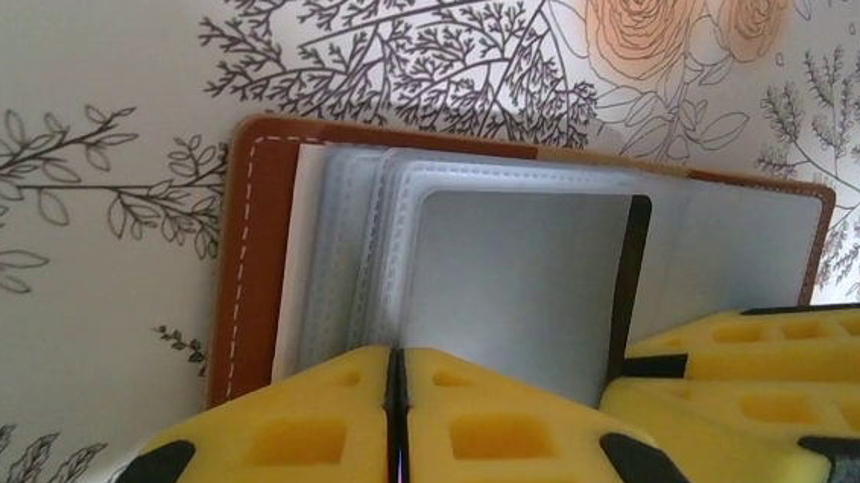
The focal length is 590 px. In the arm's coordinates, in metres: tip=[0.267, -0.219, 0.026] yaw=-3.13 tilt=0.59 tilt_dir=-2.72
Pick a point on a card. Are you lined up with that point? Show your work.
Card: at (524, 278)
Spot straight below the gripper: (356, 338)
Offset right in the image ~ 0.027 m
Offset up in the image ~ 0.010 m
Image right, in the arm's axes = (cos(yaw), sin(yaw)) = (cos(-3.13), sin(-3.13)) = (-1.000, -0.012)
Image up, in the arm's axes = (-sin(yaw), cos(yaw)) = (0.012, -1.000)
Move = offset right * image right + offset up * image up = 0.027 * (-1.000, -0.012) + 0.010 * (0.012, -1.000) = (-0.027, -0.010) m
Target = tip + move = (0.267, -0.219) + (-0.027, -0.010) = (0.240, -0.229) m
Length of the move = sqrt((-0.027)**2 + (-0.010)**2) = 0.029 m
Lined up (within 0.02 m)? 0.029 >= 0.02, so no
